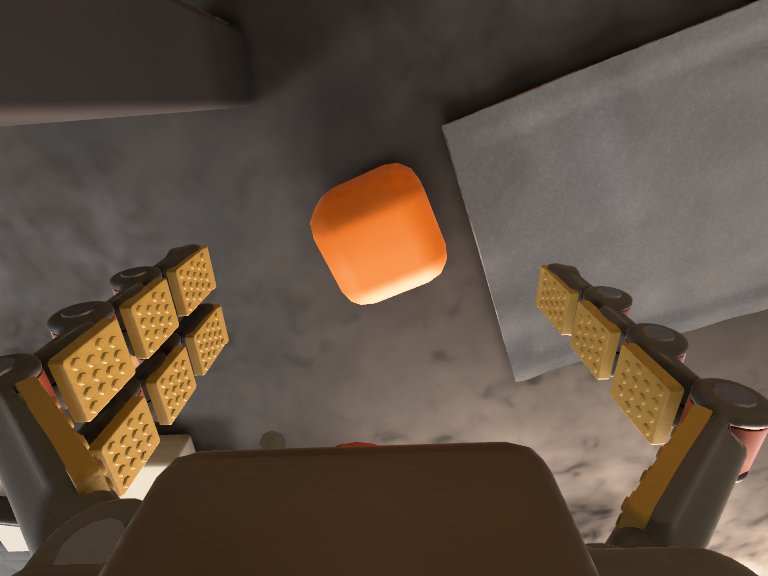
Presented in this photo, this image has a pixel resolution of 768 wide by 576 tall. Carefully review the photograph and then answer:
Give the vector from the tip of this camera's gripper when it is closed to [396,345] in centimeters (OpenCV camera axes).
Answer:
(1.1, 3.9, 11.1)

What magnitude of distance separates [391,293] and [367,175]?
6.1cm

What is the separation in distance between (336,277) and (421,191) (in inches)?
2.34

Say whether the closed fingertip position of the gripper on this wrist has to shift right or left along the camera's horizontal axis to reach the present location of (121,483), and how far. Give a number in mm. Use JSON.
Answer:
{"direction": "left", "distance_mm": 67}

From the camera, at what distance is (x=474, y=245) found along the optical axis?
0.249m

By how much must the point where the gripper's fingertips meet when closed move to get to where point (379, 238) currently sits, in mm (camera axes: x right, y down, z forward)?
(0, -24, 20)

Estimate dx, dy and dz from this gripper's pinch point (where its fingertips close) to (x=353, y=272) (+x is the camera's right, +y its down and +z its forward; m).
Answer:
(-0.012, -0.008, 0.027)

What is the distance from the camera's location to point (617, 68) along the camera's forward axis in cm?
20.1

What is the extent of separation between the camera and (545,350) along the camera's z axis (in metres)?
0.277

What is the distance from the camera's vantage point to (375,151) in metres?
0.225

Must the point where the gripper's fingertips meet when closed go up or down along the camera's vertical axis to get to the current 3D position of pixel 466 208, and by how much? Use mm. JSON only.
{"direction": "up", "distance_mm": 47}

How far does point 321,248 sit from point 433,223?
0.055m

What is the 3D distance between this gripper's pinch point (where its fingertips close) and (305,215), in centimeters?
9.4

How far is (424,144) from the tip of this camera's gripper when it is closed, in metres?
0.099

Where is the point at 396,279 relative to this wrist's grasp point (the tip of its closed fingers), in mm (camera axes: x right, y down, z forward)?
(9, -5, 29)

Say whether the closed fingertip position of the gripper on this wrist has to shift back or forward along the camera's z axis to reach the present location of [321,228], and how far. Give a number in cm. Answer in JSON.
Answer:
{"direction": "forward", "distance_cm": 2.1}

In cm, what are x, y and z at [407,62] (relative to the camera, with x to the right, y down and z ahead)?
(1.2, -11.5, 20.6)

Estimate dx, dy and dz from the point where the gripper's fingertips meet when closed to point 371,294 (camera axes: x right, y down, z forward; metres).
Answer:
(-0.004, 0.003, 0.034)

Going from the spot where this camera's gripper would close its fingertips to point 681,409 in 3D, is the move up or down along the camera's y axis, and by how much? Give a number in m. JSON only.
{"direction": "down", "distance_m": 0.030}

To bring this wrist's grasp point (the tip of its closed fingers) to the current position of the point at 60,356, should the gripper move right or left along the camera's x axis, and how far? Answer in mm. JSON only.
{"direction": "left", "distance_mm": 70}
